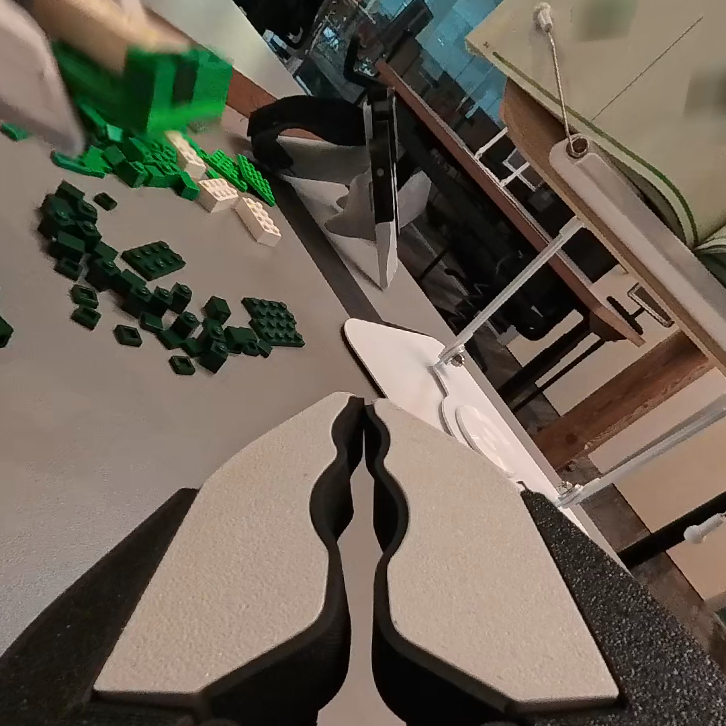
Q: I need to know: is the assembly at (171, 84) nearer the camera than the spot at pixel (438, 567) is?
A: No.
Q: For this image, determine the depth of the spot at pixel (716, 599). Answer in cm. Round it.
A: Approximately 304 cm.
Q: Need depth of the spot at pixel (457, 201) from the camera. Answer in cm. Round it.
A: Approximately 188 cm.
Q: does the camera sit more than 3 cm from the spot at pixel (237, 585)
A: Yes.
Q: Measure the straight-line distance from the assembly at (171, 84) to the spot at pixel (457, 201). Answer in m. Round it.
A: Approximately 1.83 m.
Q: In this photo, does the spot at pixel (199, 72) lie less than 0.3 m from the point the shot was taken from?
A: Yes.
